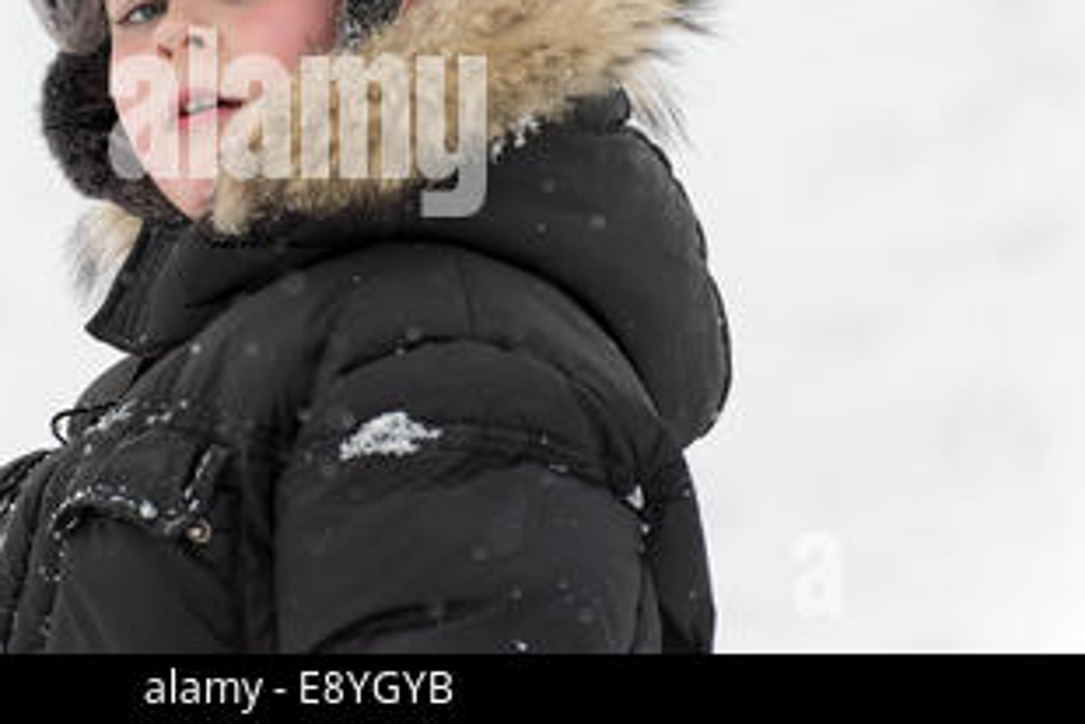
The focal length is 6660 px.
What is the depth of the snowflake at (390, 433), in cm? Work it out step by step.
Opposite edges: (341, 441), (442, 435)
Real span ≈ 4.3 cm
Apparent span = √((442 - 341)² + (441 - 435)²) = 101 px
Depth = focal length × real span / apparent span = 6660 × 4.3 / 101 = 283.5 cm
